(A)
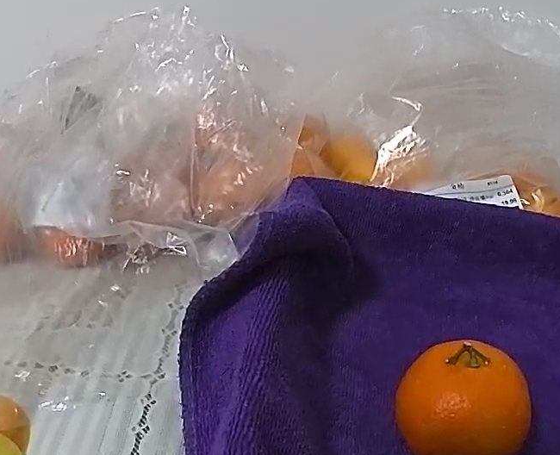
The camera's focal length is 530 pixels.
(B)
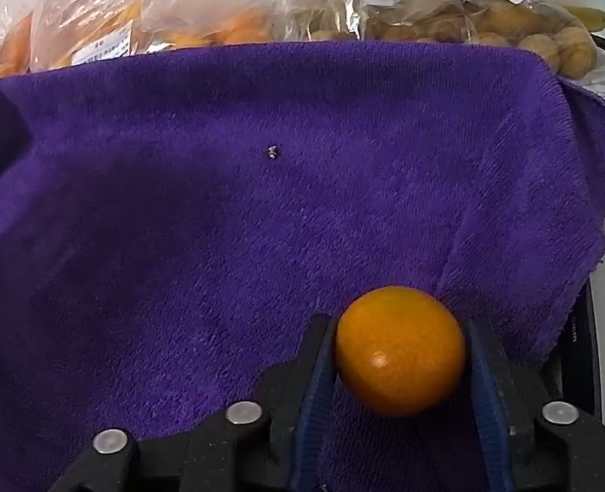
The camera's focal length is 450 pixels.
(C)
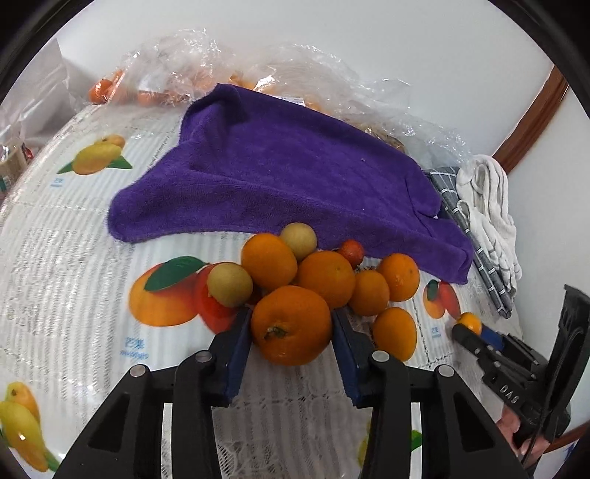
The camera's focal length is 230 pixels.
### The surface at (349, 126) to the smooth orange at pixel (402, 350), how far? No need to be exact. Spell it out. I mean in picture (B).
Four inches.

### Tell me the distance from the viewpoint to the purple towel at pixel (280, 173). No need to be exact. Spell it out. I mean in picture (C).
Eight inches.

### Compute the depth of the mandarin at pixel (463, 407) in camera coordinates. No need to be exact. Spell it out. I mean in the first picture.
Five inches.

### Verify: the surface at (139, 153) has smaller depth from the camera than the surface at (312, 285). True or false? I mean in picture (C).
False.

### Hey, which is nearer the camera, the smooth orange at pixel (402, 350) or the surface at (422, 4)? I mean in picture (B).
The smooth orange at pixel (402, 350).

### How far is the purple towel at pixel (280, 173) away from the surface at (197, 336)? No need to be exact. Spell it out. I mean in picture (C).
Six inches.

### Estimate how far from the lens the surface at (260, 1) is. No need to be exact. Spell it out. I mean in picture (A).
Thirteen inches.

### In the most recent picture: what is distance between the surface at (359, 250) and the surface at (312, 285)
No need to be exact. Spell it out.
Two inches.

